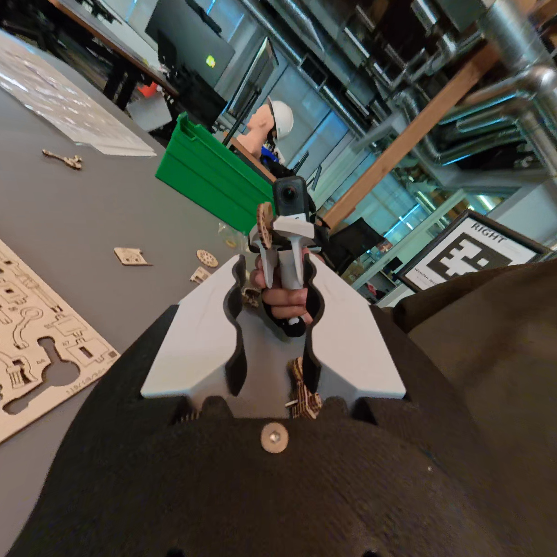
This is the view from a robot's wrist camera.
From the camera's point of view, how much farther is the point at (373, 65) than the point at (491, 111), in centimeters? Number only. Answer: 135
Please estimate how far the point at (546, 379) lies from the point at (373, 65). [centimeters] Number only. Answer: 479
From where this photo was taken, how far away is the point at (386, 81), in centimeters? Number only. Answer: 353
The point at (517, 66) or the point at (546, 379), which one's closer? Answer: point at (546, 379)
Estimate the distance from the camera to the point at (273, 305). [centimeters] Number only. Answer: 28
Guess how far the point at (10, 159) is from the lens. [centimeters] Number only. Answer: 22
